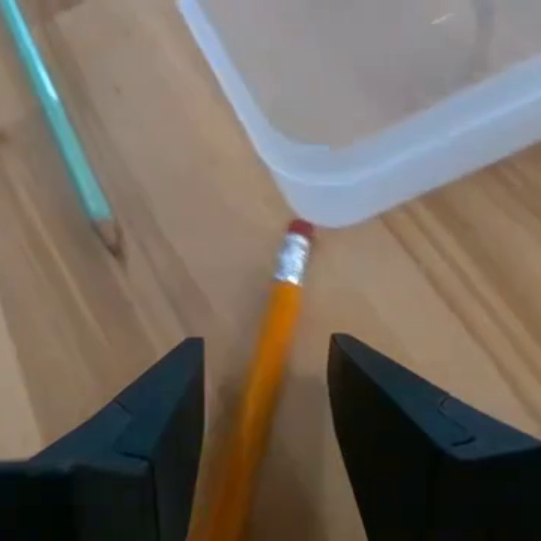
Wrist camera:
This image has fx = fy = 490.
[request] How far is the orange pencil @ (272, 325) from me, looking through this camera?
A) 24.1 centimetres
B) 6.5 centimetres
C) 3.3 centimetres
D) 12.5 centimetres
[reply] D) 12.5 centimetres
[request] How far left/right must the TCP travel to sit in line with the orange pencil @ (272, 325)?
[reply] 0.4 centimetres to the right.
